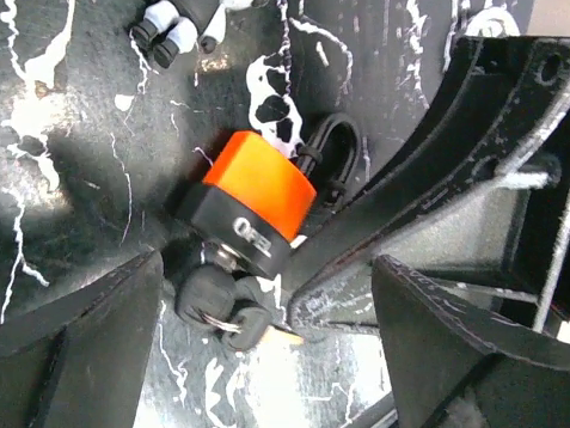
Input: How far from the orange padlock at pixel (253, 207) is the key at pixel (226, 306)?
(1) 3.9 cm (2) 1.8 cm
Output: (1)
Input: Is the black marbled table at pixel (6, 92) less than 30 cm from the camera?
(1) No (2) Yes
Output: (2)
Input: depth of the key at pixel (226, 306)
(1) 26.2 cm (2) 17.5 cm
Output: (2)
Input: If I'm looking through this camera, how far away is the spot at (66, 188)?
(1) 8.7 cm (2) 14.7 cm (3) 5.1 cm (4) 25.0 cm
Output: (2)
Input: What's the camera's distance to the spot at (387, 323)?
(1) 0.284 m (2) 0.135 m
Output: (2)
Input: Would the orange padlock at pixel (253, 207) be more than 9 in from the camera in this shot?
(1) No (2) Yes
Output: (1)
